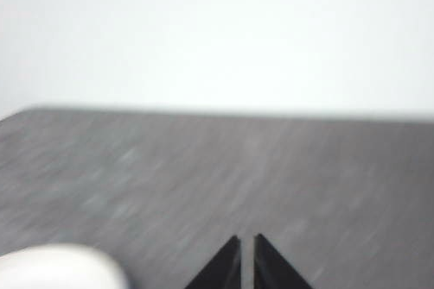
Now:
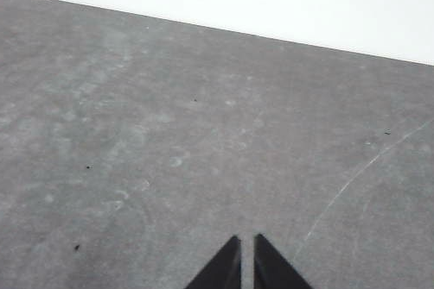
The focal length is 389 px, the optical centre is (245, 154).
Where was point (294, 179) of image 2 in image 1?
[428, 285]
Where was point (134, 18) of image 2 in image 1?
[262, 121]
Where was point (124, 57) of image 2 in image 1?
[261, 165]
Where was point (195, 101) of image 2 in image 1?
[326, 204]
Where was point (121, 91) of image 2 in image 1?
[264, 201]
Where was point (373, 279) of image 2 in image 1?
out of view
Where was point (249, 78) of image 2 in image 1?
[371, 172]
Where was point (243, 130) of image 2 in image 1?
[373, 232]
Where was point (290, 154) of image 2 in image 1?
[422, 256]
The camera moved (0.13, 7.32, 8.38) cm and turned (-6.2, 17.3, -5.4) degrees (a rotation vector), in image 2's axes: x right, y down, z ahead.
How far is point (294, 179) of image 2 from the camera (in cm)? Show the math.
Match in image 1: (428, 285)
Lens distortion: small
Corrected for the turn = (428, 285) rotated by (6.2, -17.3, 5.4) degrees = (286, 240)
Disparity in y = 240 - 179 = 61 px
Pixels from centre = 240 - 154 = 86 px
Depth = (focal length * move down - pixels from centre * move ahead) / disparity = (389 * 7.32 - 86 * 8.38) / 61 = (2847.48 - 720.68) / 61 = 2126.8 / 61 = 34.9 cm
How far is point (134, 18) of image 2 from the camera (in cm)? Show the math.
Match in image 1: (262, 121)
Lens distortion: small
Corrected for the turn = (262, 121) rotated by (6.2, -17.3, 5.4) degrees = (147, 72)
Disparity in y = 72 - 18 = 54 px
Pixels from centre = 72 - 154 = -82 px
Depth = (focal length * move down - pixels from centre * move ahead) / disparity = (389 * 7.32 - (-82) * 8.38) / 54 = (2847.48 - (-687.16)) / 54 = 3534.64 / 54 = 65.5 cm
